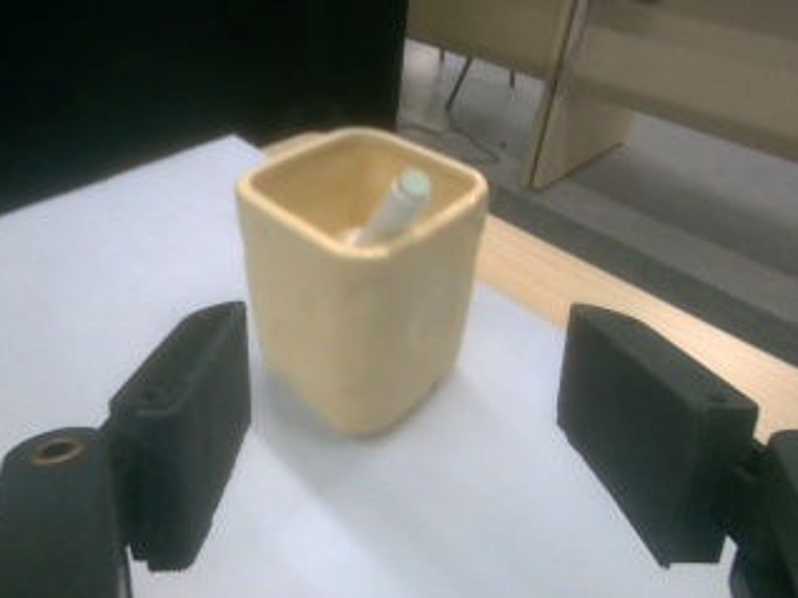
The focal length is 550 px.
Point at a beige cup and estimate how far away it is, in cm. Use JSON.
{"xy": [360, 307], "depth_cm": 19.7}
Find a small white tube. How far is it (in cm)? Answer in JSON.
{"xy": [405, 199], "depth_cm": 17.5}
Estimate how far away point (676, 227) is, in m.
1.631
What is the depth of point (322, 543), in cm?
22.3
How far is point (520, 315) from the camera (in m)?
0.326
